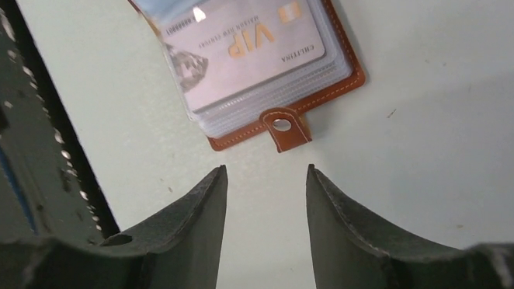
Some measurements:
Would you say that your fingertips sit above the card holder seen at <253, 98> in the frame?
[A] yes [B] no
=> [B]
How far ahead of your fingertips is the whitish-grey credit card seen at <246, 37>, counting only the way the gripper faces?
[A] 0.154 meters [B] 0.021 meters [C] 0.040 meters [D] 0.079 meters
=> [D]
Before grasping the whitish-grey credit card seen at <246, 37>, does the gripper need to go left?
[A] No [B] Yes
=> [B]
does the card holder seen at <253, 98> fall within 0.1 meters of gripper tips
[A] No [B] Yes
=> [B]
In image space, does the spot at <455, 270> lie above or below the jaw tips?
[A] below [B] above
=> [A]
